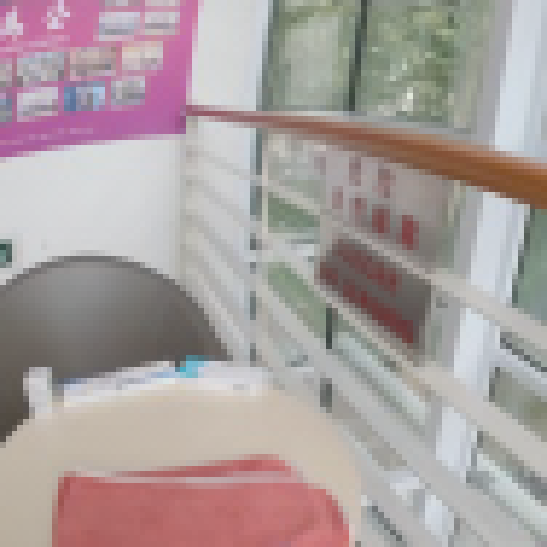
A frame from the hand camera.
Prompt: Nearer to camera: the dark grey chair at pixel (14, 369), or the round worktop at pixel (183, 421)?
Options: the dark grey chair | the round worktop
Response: the round worktop

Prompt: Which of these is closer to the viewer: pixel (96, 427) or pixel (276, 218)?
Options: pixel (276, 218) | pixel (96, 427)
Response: pixel (96, 427)

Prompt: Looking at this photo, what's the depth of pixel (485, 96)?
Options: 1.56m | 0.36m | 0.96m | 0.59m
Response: 1.56m

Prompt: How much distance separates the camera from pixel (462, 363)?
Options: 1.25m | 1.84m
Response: 1.84m

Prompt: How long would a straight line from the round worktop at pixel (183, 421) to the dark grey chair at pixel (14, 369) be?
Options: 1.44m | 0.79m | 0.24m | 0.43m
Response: 0.79m

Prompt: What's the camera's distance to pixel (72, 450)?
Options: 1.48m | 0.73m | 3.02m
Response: 0.73m

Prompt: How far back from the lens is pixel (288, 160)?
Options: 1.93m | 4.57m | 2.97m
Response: 2.97m

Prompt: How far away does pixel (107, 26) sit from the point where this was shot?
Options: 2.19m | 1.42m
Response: 2.19m

